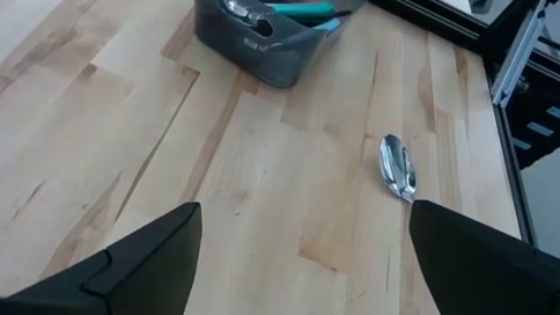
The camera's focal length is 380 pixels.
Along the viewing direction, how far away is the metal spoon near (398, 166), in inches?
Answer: About 14.2 in
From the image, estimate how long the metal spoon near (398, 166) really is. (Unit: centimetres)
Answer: About 6.7 cm
